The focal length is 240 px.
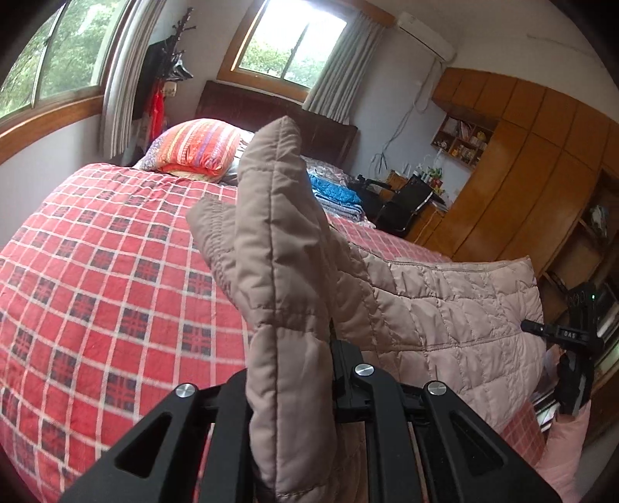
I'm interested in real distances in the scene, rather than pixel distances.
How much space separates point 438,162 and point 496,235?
1.770 metres

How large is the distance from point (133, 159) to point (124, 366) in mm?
2266

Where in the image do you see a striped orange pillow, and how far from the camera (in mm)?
(197, 151), 1099 mm

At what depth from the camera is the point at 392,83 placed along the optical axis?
212.7 cm

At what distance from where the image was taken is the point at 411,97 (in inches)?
88.62

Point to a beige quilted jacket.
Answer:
(445,306)

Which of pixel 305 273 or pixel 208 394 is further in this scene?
pixel 305 273

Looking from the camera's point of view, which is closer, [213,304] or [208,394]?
[208,394]

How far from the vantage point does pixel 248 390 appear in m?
0.067

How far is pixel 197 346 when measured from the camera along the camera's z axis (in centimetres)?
28.2

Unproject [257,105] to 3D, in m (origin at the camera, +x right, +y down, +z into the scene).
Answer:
(-0.546, -1.707, 2.105)

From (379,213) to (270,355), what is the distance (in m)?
2.300

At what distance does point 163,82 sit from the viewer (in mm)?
1347

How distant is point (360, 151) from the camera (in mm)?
2696

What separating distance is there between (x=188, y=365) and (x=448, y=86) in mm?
3406

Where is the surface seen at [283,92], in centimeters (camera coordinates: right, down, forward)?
(-27.4, -188.9, 211.6)

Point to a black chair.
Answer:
[406, 205]

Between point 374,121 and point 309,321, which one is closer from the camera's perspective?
point 309,321

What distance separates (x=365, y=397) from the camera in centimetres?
7.3

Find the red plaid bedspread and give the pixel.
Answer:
(97, 279)

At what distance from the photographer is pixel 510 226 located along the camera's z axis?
1354 millimetres
